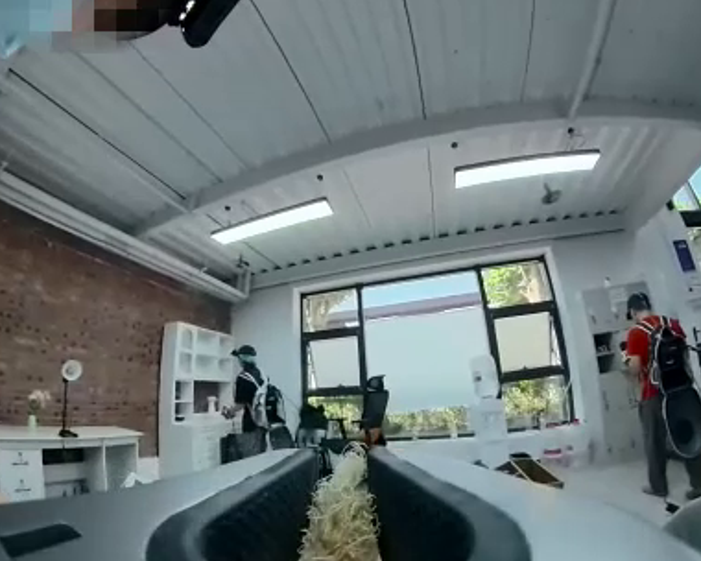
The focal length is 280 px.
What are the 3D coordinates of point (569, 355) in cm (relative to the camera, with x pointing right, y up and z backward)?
(272.8, -86.7, -287.7)

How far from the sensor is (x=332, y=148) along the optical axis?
208.2cm

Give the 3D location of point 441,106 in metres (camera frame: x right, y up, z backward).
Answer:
(0.655, 1.270, -1.831)

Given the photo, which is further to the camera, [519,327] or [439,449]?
[519,327]

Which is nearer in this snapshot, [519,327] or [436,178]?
[436,178]

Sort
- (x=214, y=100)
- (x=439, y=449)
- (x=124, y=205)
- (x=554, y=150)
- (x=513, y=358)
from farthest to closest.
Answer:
(x=513, y=358) > (x=439, y=449) > (x=124, y=205) > (x=554, y=150) > (x=214, y=100)

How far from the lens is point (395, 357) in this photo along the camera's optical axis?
3.628 m

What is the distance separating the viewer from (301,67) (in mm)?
1524

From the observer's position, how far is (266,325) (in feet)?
13.511

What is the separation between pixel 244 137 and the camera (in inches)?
78.05

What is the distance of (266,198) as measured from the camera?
2.686 m

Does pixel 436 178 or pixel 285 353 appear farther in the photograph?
pixel 285 353

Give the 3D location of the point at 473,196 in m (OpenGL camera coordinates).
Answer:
(1.304, 0.913, -2.828)

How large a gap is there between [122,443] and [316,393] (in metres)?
2.529

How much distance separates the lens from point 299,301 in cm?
423.8

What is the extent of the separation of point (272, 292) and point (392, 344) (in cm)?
201.1

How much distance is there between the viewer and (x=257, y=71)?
59.32 inches

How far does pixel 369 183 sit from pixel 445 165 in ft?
2.347

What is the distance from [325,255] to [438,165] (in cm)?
203.0

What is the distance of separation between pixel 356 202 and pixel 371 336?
1.865 metres

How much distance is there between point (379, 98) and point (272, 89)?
717 mm

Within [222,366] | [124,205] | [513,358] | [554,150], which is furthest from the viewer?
[222,366]

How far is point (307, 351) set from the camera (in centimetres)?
401.0
